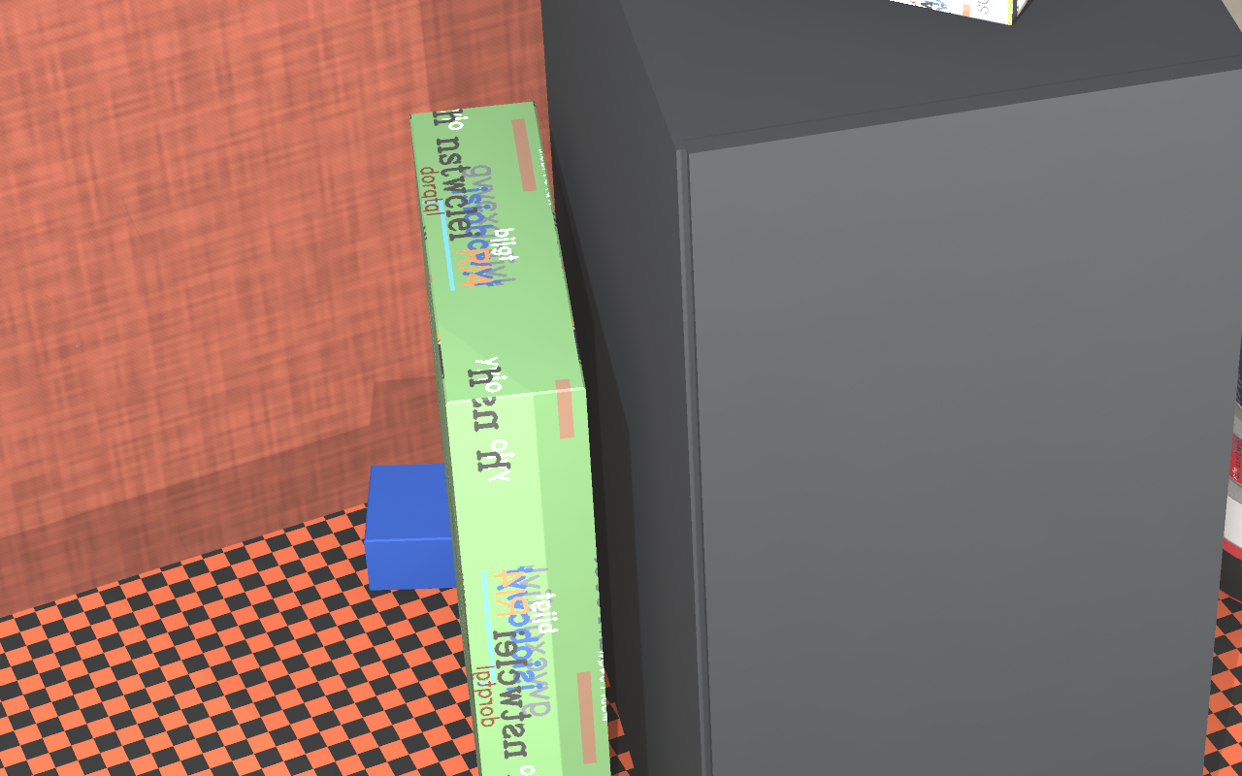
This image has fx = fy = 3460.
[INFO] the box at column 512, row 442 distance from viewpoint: 1.3 metres.
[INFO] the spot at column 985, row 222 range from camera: 1.2 metres.
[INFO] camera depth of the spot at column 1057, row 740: 1.4 metres.
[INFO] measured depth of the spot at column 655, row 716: 1.4 metres.
